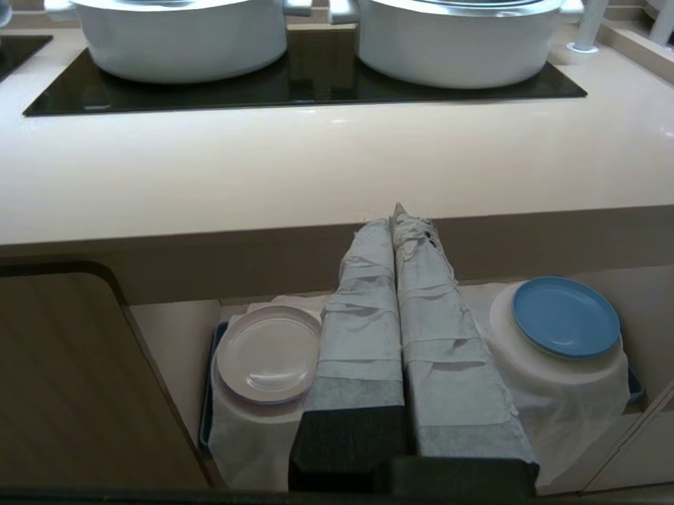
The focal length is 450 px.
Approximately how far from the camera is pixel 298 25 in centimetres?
87.0

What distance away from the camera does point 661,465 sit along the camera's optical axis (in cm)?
99.7

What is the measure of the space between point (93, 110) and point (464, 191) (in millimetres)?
498

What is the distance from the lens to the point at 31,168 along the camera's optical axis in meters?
0.512

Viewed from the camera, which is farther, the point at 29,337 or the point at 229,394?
the point at 229,394

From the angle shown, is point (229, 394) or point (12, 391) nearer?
point (12, 391)

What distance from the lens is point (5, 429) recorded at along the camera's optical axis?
0.603 meters

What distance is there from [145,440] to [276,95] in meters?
0.528

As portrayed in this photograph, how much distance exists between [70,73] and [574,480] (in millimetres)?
1275

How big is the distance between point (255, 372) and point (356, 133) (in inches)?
17.54

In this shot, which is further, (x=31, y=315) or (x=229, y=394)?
(x=229, y=394)

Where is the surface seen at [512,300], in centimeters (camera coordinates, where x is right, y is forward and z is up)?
(34.3, 87.2, -9.4)

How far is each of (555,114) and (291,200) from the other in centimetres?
40.0

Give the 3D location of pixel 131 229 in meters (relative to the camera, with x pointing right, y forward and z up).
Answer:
(-0.190, 0.428, 0.022)

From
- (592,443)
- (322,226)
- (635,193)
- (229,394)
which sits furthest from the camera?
(592,443)

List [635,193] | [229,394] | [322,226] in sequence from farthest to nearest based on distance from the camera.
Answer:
[229,394] → [635,193] → [322,226]

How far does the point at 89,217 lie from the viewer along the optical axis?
1.454 ft

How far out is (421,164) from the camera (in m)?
0.512

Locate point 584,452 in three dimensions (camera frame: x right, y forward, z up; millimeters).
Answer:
(484, 858, -391)

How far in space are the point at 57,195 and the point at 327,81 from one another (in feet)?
1.315

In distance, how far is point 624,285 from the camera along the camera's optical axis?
2.705ft

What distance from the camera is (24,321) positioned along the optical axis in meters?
0.473

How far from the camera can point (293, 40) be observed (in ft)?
2.664
